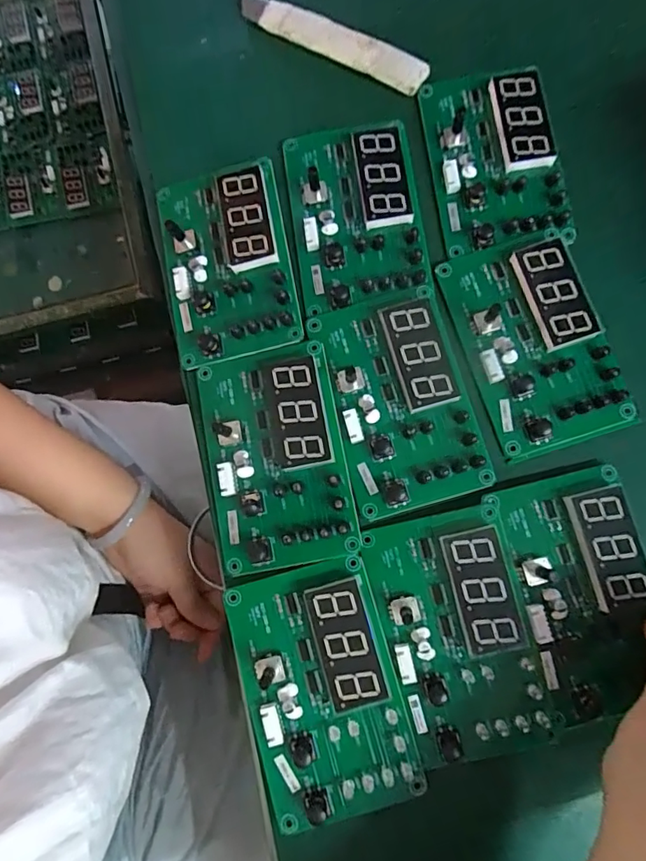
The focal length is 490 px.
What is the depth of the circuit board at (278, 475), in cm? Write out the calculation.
Opposite edges: (252, 356), (294, 567)
Actual span ≈ 11.9 cm
Apparent span = √((294 − 252)² + (567 − 356)²) = 215 px
Depth = focal length × actual span / apparent span = 490 × 11.9 / 215 = 27.1 cm
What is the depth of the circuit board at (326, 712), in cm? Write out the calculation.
Opposite edges: (284, 571), (351, 818)
Actual span ≈ 12.9 cm
Apparent span = √((351 − 284)² + (818 − 571)²) = 256 px
Depth = focal length × actual span / apparent span = 490 × 12.9 / 256 = 24.7 cm
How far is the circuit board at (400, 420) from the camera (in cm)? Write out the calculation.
Opposite edges: (374, 300), (431, 506)
Actual span ≈ 11.8 cm
Apparent span = √((431 − 374)² + (506 − 300)²) = 214 px
Depth = focal length × actual span / apparent span = 490 × 11.8 / 214 = 27.0 cm
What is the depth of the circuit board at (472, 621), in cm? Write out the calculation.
Opposite edges: (424, 517), (495, 756)
Actual span ≈ 12.6 cm
Apparent span = √((495 − 424)² + (756 − 517)²) = 249 px
Depth = focal length × actual span / apparent span = 490 × 12.6 / 249 = 24.8 cm
